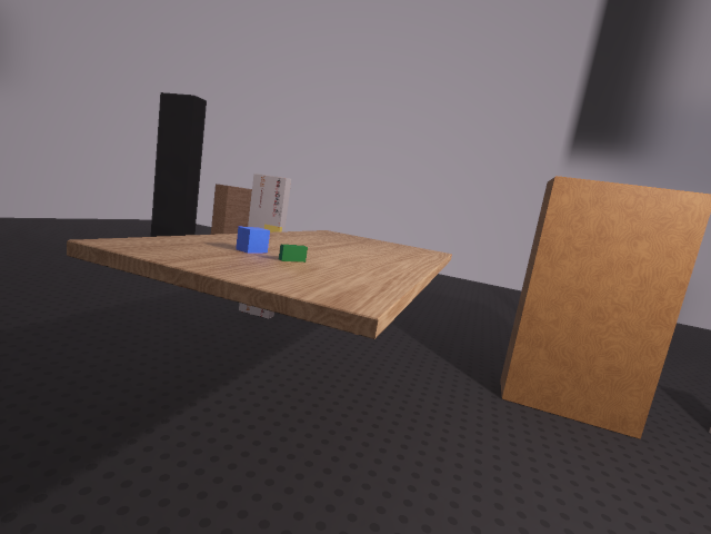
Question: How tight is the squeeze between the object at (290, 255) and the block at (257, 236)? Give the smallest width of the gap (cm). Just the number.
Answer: 6.9

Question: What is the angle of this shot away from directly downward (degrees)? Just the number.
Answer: 81

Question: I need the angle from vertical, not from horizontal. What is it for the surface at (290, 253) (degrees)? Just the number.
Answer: 0

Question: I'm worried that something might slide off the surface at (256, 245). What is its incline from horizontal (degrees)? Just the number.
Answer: 90

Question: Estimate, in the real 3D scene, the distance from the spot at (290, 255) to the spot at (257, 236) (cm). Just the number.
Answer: 9.7

